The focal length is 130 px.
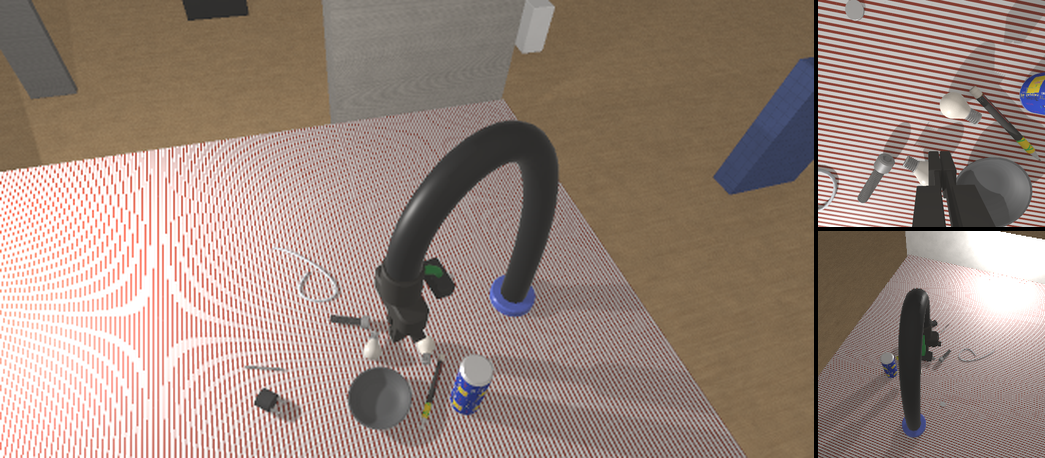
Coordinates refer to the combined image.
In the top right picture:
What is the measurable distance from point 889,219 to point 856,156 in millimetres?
117

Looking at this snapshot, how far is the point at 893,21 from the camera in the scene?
0.161 meters

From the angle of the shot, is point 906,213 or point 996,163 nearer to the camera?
point 996,163

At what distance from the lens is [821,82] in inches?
6.80

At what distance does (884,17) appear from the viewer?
160 millimetres

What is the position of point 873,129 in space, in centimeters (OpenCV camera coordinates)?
(-8.4, 2.3, 18.3)

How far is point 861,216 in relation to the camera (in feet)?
0.673

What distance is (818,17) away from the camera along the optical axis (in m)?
0.160

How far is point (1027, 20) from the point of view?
0.160 m

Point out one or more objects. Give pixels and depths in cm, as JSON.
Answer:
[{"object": "bulb", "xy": [918, 169], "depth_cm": 16.5}, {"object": "bowl", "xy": [999, 187], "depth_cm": 19.2}, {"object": "bolt", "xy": [876, 176], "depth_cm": 17.2}, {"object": "marker", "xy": [1003, 121], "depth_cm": 16.9}, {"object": "coin", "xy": [854, 10], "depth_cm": 15.7}]

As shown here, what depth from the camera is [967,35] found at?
0.534 ft

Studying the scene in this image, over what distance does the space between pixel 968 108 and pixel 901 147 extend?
0.365 feet

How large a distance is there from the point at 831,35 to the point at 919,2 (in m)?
0.122

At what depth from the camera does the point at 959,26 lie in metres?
0.161

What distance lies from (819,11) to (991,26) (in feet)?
0.719

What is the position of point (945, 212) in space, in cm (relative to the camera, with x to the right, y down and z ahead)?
(2.2, 16.0, 20.3)
